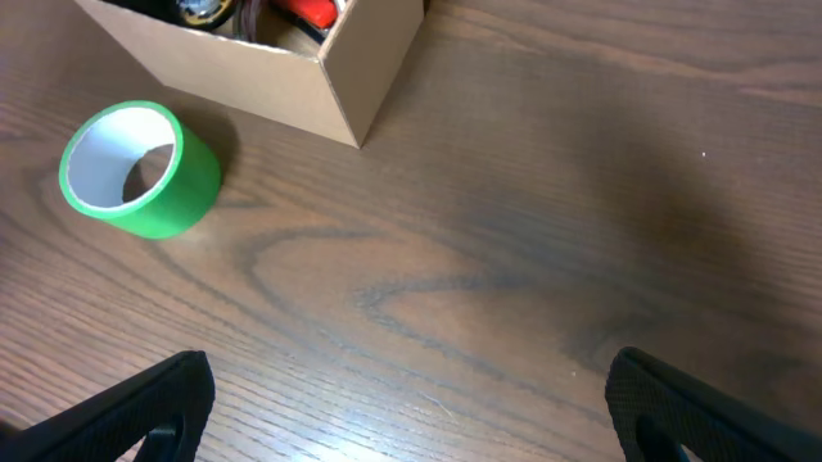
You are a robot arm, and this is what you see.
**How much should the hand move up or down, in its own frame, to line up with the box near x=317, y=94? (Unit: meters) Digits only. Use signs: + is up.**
0.04

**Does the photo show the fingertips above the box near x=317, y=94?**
no

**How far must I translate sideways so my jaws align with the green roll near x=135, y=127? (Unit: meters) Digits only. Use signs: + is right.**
-0.20

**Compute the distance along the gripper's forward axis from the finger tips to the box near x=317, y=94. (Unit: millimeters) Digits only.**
198

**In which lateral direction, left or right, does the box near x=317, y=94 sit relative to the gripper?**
left

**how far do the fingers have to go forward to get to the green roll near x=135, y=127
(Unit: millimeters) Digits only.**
238

